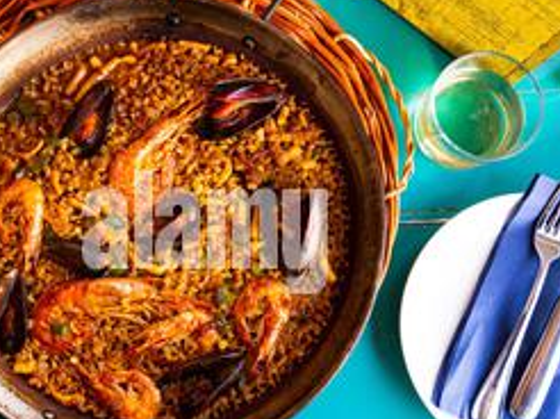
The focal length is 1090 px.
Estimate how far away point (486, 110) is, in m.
0.805
